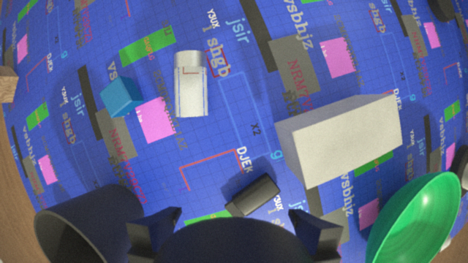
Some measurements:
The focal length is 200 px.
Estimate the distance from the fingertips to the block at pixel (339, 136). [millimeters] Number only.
82
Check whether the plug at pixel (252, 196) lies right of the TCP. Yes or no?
Yes.
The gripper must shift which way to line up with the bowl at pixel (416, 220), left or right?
right
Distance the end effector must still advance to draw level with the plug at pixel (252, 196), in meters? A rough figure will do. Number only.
0.04
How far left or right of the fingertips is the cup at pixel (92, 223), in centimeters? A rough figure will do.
10 left
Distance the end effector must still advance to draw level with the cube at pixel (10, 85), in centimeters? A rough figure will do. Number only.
4
